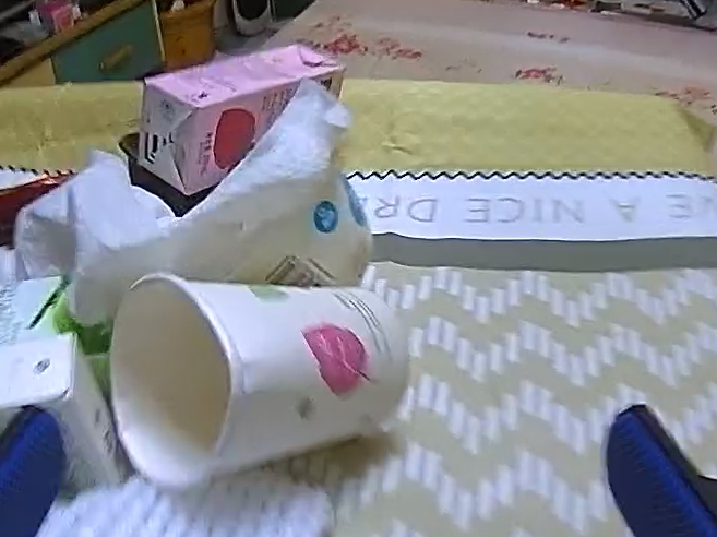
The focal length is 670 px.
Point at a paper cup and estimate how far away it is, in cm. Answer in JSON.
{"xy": [252, 378], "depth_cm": 17.9}
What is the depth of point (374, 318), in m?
0.222
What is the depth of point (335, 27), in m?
2.133
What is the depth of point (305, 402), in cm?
19.3
